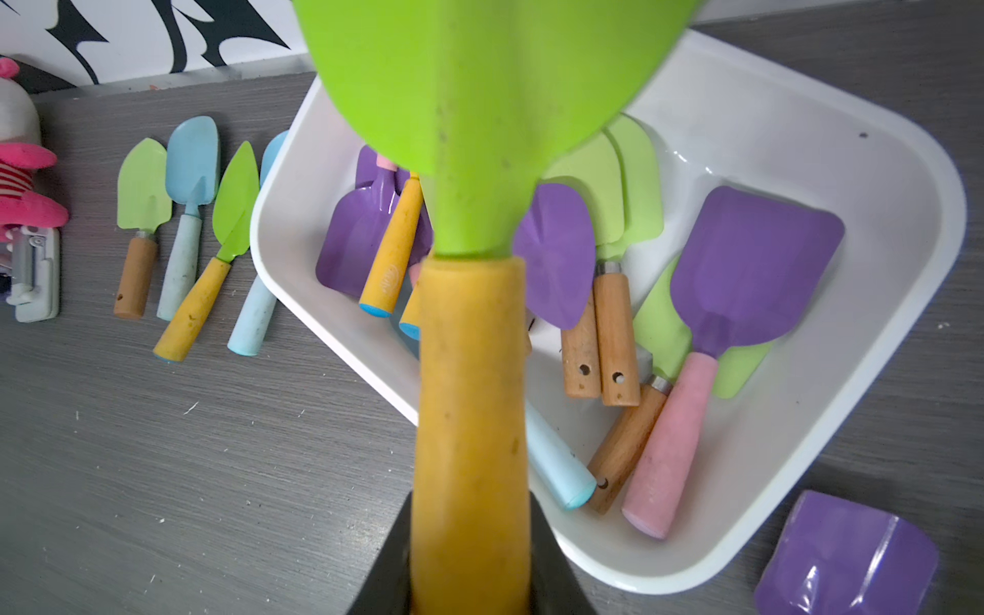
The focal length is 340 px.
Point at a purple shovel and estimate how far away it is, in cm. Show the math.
Location: (760, 248)
Endpoints: (622, 512), (782, 202)
Size in the image = sqrt((782 - 622)^2 + (512 - 202)^2) = 349 px
True size: about 19.2 cm
Distance = focal length * true size / size in the image = 340 * 19.2 / 349 = 18.7 cm
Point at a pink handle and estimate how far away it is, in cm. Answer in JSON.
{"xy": [657, 483], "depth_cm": 19.4}
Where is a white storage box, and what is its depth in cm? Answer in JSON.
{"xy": [746, 124], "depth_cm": 20.2}
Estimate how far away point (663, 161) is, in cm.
23.4
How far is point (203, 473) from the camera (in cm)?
35.0
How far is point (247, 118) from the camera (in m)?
0.359
